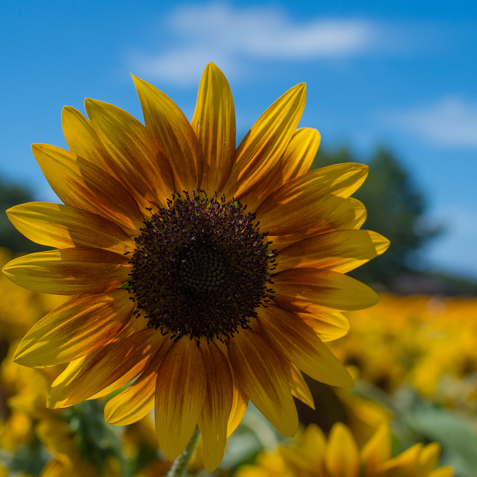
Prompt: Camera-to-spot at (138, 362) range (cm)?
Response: 25.7 cm

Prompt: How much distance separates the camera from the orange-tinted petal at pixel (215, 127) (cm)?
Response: 26.0 cm

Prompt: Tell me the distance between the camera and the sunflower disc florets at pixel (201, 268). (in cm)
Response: 27.3 cm

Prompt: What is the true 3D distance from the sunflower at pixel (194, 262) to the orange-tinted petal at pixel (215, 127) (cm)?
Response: 5.6 cm

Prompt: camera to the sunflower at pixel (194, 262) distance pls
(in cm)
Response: 27.3 cm

